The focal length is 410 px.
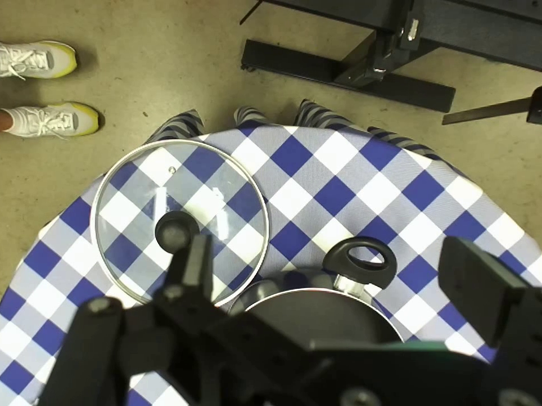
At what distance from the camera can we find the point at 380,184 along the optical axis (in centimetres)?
56.8

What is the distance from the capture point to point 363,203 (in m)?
0.572

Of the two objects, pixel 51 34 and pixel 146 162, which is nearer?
pixel 146 162

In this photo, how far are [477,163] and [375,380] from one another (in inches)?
53.54

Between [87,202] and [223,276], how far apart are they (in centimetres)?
22.3

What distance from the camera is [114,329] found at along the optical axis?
9.7cm

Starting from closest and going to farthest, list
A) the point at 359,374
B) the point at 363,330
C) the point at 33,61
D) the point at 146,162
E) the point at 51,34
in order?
the point at 359,374 → the point at 363,330 → the point at 146,162 → the point at 33,61 → the point at 51,34

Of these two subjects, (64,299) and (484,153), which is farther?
(484,153)

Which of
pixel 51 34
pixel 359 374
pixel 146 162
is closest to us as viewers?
pixel 359 374

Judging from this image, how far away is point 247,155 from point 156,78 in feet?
2.713

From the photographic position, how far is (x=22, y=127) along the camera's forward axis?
1.144 metres

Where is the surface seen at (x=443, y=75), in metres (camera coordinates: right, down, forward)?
(0.500, -0.372, 1.237)

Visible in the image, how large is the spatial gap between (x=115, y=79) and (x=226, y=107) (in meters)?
0.355

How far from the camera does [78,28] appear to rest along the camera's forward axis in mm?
1233

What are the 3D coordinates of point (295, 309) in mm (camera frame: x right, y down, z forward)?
(30, 132, 513)

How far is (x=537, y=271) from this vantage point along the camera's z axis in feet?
1.928

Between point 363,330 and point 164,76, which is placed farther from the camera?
point 164,76

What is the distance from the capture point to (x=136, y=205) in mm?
579

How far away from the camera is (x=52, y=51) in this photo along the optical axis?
3.619 feet

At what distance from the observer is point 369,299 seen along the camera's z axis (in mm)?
520

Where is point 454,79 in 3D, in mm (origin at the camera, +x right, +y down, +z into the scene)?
(533, -360, 1241)

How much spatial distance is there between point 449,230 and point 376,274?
0.162 metres

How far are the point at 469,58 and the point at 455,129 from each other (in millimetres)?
203
